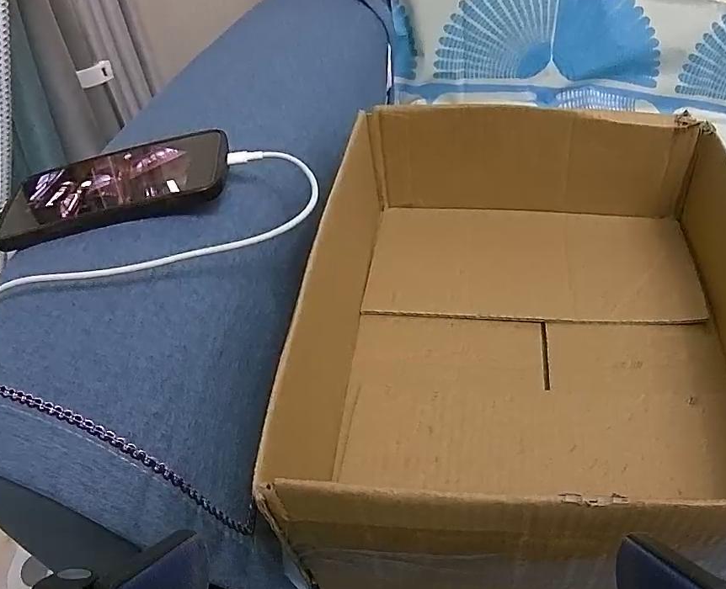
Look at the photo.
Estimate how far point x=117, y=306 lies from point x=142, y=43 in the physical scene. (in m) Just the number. 0.868
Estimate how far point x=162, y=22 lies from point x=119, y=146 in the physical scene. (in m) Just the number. 0.679
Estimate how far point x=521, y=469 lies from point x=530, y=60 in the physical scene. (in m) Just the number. 0.532
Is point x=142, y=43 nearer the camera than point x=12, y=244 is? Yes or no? no
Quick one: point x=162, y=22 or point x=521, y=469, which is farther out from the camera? point x=162, y=22
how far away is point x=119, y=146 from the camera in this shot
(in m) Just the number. 0.453
